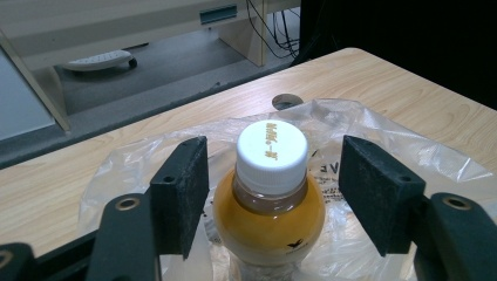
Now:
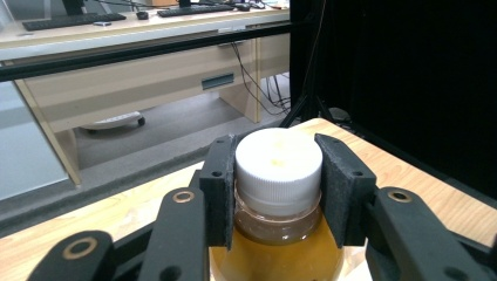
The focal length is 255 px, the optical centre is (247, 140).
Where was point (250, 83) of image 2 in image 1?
[255, 19]
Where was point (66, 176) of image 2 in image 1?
[52, 121]
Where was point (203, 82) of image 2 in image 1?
[201, 15]
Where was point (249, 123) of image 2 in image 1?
[252, 67]
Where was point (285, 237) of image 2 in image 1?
moved
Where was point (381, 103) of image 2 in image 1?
[406, 44]
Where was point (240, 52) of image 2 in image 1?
out of view
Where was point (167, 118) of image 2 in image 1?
[161, 60]
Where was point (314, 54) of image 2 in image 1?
out of view
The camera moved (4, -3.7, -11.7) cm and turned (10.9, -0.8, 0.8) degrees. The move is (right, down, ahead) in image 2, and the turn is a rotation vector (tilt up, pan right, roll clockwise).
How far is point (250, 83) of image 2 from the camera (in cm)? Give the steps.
Match in image 1: (255, 19)
Lens distortion: small
Corrected for the turn = (255, 19) rotated by (-10.9, 0.8, -0.8) degrees = (257, 74)
Disparity in y = 74 - 83 = -9 px, too small to triangulate
Depth by eye ≈ 170.9 cm
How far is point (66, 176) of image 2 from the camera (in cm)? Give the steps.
Match in image 1: (52, 121)
Lens distortion: small
Corrected for the turn = (52, 121) rotated by (-10.9, 0.8, -0.8) degrees = (57, 172)
Disparity in x = 57 - 66 = -9 px, too small to triangulate
Depth by eye ≈ 132.5 cm
